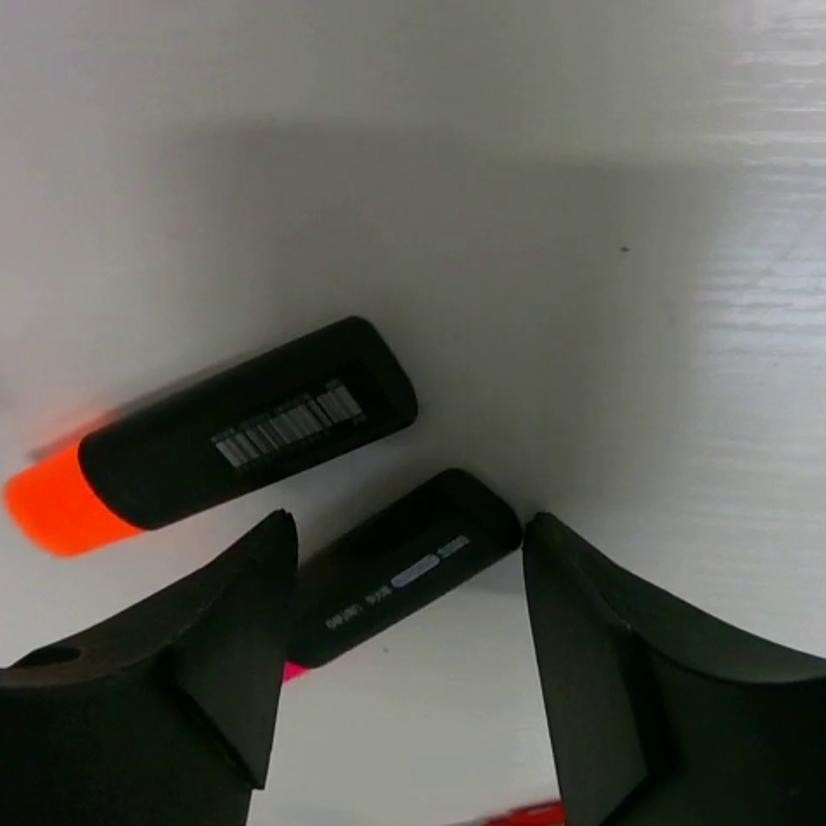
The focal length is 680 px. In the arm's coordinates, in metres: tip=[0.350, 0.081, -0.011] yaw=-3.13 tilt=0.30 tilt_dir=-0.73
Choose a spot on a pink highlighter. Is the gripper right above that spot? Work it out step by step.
Pink highlighter: pixel (435, 537)
Spot straight below the gripper: (410, 523)
Offset right in the picture ≈ 0.007 m
Offset up in the picture ≈ 0.004 m
Picture right, in the arm's axes = (cos(yaw), sin(yaw)) = (cos(-3.13), sin(-3.13)) = (-1.000, -0.012)
Picture up, in the arm's axes = (-sin(yaw), cos(yaw)) = (0.012, -1.000)
Move = offset right × picture right + offset up × picture up = 0.007 × (-1.000, -0.012) + 0.004 × (0.012, -1.000) = (-0.007, -0.004) m
New position = tip + move = (0.350, 0.081) + (-0.007, -0.004) = (0.343, 0.077) m
Distance to move = √((-0.007)² + (-0.004)²) = 0.008 m
Lined up (within 0.02 m)? 0.008 < 0.02, so yes
